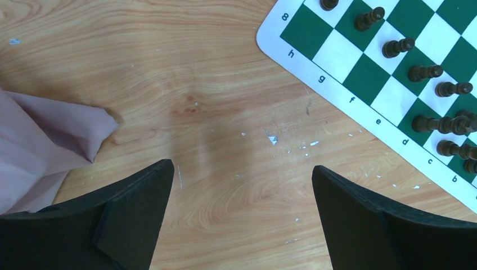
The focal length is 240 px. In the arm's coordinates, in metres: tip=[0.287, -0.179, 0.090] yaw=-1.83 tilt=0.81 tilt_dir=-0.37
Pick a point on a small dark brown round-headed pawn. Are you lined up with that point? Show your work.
Small dark brown round-headed pawn: pixel (419, 73)
Going straight down, the gripper lands at: (232, 151)
Offset right in the image ≈ 0.176 m
Offset up in the image ≈ 0.077 m
Image right, in the arm's axes = (cos(yaw), sin(yaw)) = (cos(-1.83), sin(-1.83)) = (-0.256, -0.967)
Image up, in the arm's axes = (-sin(yaw), cos(yaw)) = (0.967, -0.256)
Move = offset right · image right + offset up · image up = 0.176 · (-0.256, -0.967) + 0.077 · (0.967, -0.256) = (0.029, -0.190) m
Target = tip + move = (0.287, -0.179) + (0.029, -0.190) = (0.316, -0.369) m
Length of the move = √(0.029² + (-0.190)²) = 0.192 m
Lined up (within 0.02 m)? 0.192 ≥ 0.02, so no
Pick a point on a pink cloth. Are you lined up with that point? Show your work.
Pink cloth: pixel (53, 131)
Going straight down, the gripper lands at: (232, 151)
Offset right in the image ≈ -0.146 m
Offset up in the image ≈ 0.017 m
Image right, in the arm's axes = (cos(yaw), sin(yaw)) = (cos(-1.83), sin(-1.83)) = (-0.256, -0.967)
Image up, in the arm's axes = (-sin(yaw), cos(yaw)) = (0.967, -0.256)
Move = offset right · image right + offset up · image up = -0.146 · (-0.256, -0.967) + 0.017 · (0.967, -0.256) = (0.054, 0.137) m
Target = tip + move = (0.287, -0.179) + (0.054, 0.137) = (0.341, -0.042) m
Length of the move = √(0.054² + 0.137²) = 0.147 m
Lined up (within 0.02 m)? 0.147 ≥ 0.02, so no
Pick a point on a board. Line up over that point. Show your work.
Board: pixel (310, 39)
Going straight down, the gripper lands at: (232, 151)
Offset right in the image ≈ 0.071 m
Offset up in the image ≈ 0.105 m
Image right, in the arm's axes = (cos(yaw), sin(yaw)) = (cos(-1.83), sin(-1.83)) = (-0.256, -0.967)
Image up, in the arm's axes = (-sin(yaw), cos(yaw)) = (0.967, -0.256)
Move = offset right · image right + offset up · image up = 0.071 · (-0.256, -0.967) + 0.105 · (0.967, -0.256) = (0.083, -0.096) m
Target = tip + move = (0.287, -0.179) + (0.083, -0.096) = (0.370, -0.275) m
Length of the move = √(0.083² + (-0.096)²) = 0.127 m
Lined up before the move (within 0.02 m)? 0.127 ≥ 0.02, so no
